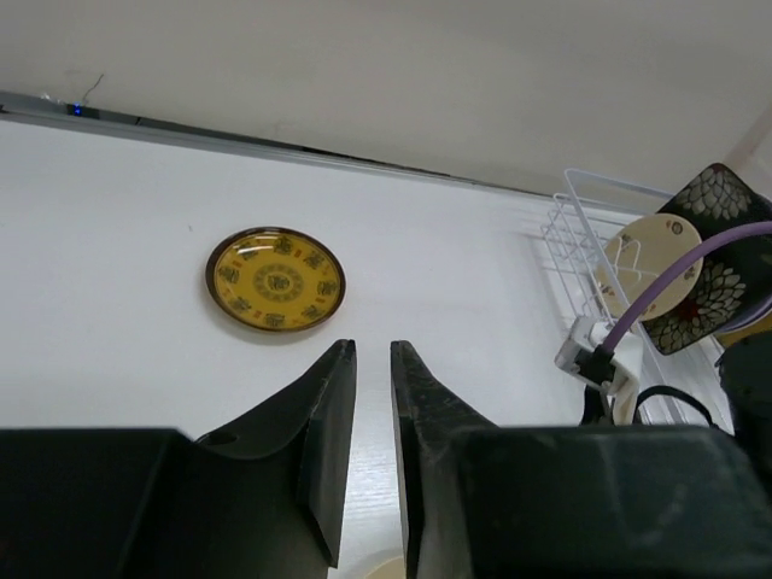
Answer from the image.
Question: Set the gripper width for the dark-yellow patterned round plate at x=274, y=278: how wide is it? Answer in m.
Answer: 0.143 m

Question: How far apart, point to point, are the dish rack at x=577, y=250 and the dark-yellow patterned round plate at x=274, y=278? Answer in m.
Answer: 0.474 m

